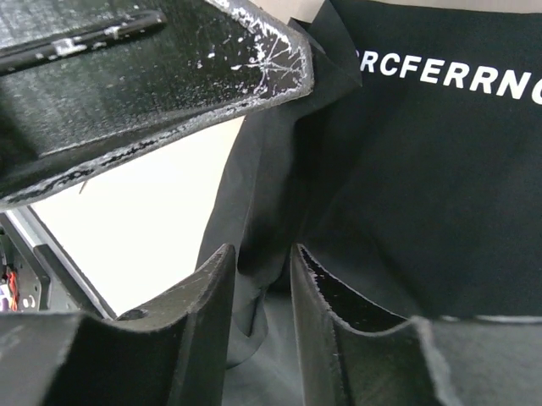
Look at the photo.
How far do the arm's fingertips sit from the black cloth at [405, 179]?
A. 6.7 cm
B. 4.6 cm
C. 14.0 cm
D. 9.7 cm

A. 6.7 cm

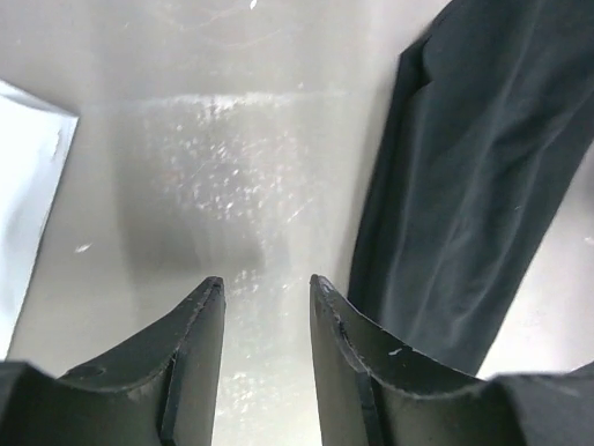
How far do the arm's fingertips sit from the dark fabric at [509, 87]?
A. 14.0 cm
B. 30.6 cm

A. 14.0 cm

